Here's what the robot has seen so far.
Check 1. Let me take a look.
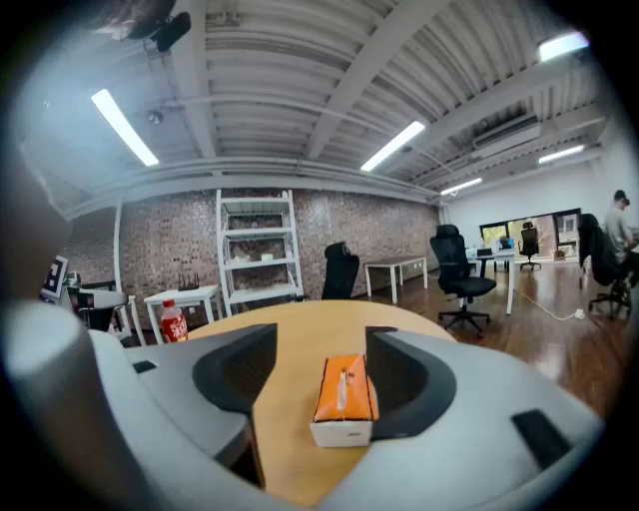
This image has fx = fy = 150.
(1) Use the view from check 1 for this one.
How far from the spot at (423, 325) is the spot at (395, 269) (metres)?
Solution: 3.66 m
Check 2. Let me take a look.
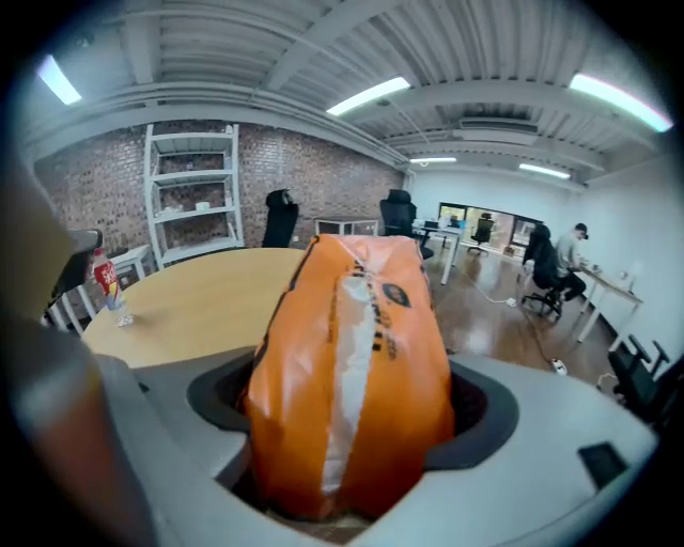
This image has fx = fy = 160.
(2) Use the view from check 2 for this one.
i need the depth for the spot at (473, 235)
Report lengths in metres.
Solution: 4.20 m
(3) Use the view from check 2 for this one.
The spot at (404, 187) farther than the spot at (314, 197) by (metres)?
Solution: 2.19 m
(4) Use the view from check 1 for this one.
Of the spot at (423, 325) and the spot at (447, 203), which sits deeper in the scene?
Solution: the spot at (447, 203)
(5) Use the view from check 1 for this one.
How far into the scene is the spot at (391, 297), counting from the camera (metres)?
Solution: 2.76 m
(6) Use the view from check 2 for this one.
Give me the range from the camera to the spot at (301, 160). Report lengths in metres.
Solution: 2.56 m
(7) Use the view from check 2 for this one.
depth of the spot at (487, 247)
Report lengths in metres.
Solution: 4.12 m
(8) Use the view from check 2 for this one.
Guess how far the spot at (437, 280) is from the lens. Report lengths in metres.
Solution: 2.22 m
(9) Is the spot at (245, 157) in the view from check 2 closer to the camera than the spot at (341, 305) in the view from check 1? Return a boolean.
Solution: false
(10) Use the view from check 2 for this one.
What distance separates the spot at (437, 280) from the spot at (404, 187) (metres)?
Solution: 4.41 m
